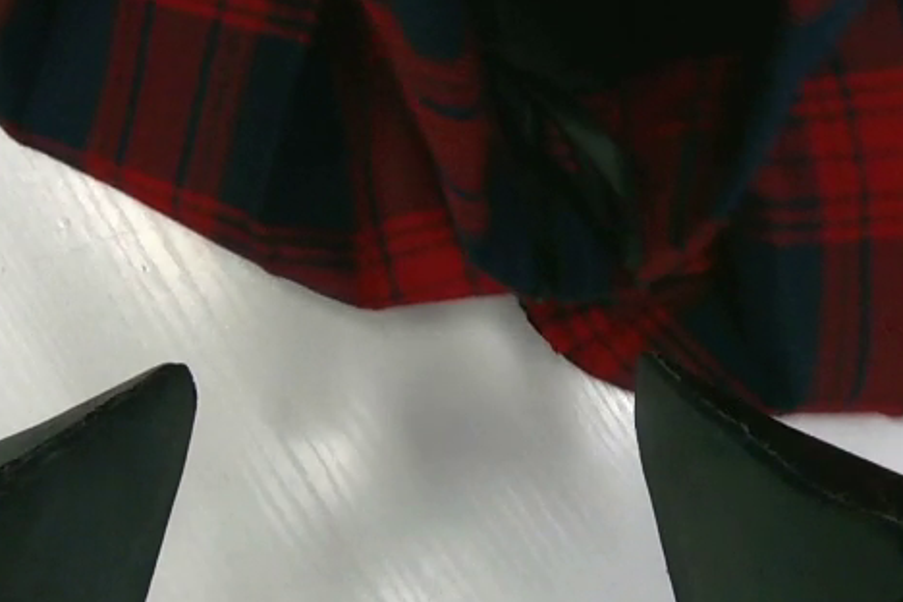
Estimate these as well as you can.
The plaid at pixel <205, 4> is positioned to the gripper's left.
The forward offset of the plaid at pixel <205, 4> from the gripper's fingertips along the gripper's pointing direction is ninety-nine millimetres.
